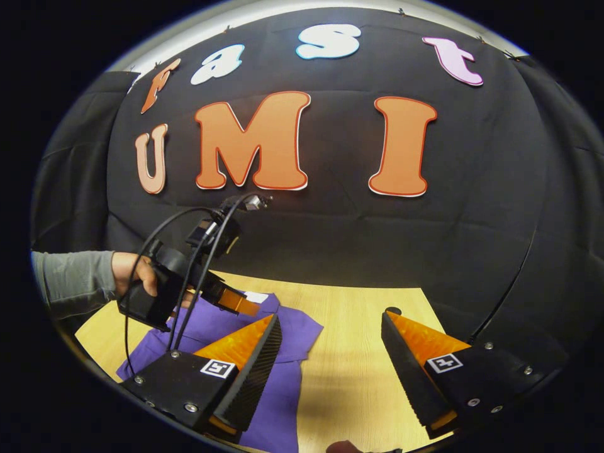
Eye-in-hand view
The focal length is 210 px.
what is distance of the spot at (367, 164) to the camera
0.446 m

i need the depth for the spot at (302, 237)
0.598 m

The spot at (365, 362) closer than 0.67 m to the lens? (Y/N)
Y

